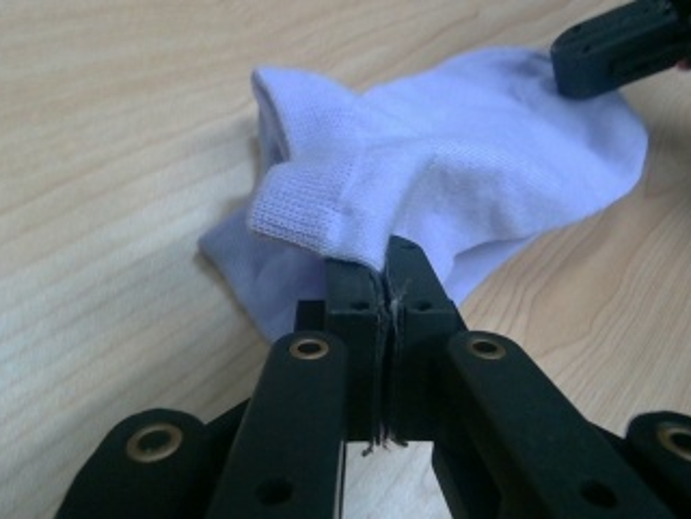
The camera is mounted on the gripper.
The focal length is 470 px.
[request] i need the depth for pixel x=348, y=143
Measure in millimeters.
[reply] 112 mm
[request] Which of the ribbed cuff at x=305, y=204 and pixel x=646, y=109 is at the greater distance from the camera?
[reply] Pixel x=646, y=109
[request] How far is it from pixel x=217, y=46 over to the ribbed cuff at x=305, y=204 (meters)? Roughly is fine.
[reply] 0.11 m
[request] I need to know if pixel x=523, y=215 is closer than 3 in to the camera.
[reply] No
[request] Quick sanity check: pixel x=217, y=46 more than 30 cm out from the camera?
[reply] No
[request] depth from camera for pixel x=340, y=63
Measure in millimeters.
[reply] 195 mm
